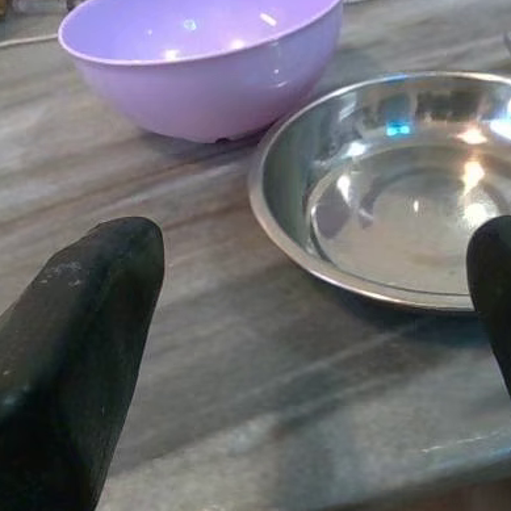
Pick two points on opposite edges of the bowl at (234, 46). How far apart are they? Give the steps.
True span ~ 11.5 cm
Edges: (81, 69), (339, 32)
Apparent span = sqrt((339 - 81)**2 + (69 - 32)**2) = 261 px
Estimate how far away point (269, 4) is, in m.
0.301
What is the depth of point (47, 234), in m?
0.240
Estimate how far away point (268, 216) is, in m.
0.183
